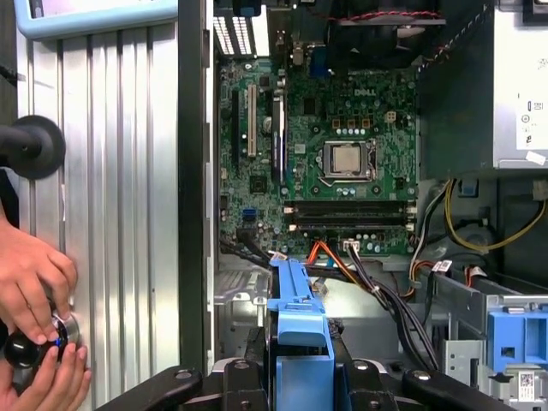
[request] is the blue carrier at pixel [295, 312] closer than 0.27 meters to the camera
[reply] Yes
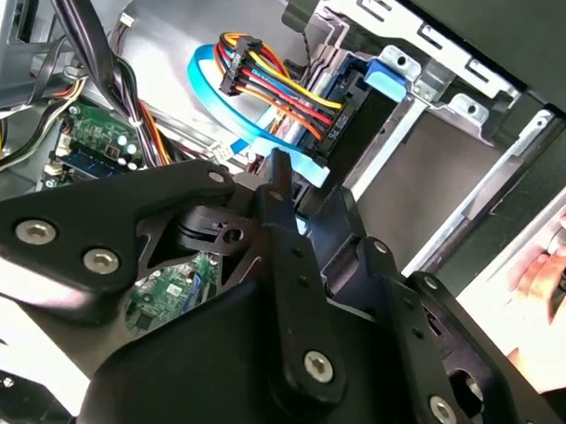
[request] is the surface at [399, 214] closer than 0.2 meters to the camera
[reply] No
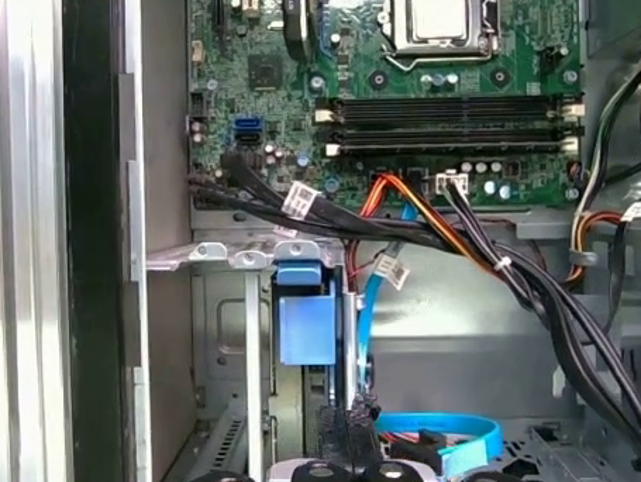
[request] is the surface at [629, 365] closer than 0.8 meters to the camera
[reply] Yes
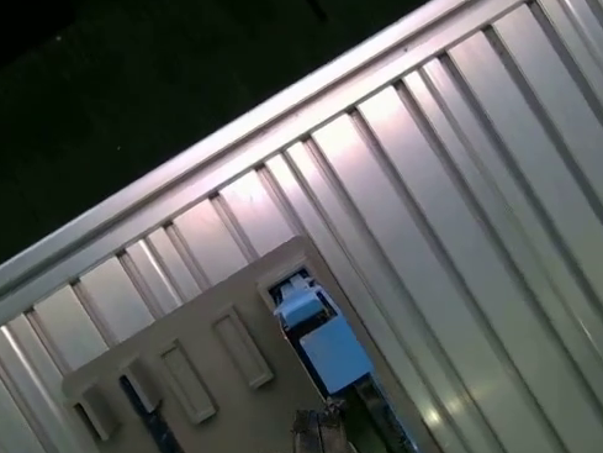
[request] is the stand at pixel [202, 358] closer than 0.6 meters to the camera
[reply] Yes
